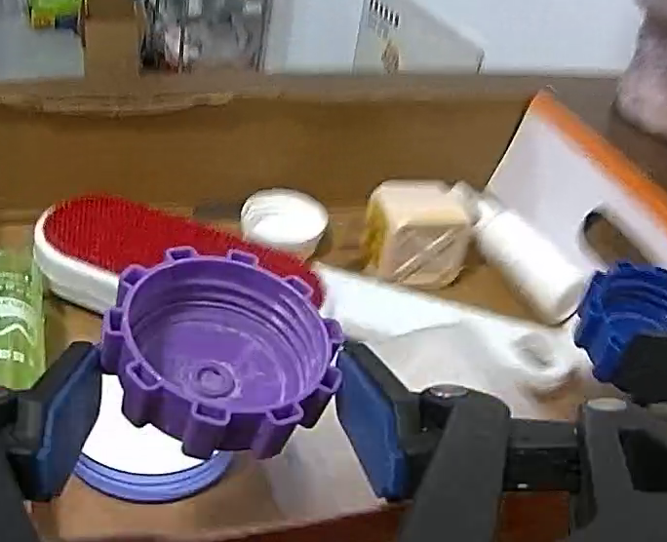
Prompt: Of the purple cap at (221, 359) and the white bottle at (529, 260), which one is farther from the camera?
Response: the white bottle

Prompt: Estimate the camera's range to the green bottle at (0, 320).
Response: approx. 0.237 m

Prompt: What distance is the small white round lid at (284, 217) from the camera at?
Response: approx. 0.346 m

